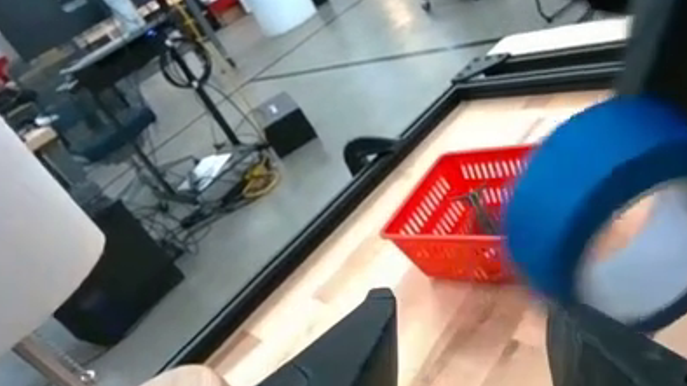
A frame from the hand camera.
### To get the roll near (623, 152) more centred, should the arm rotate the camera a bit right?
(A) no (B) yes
B

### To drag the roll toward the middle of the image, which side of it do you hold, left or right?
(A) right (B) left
B

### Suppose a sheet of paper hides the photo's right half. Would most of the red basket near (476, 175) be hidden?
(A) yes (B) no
A

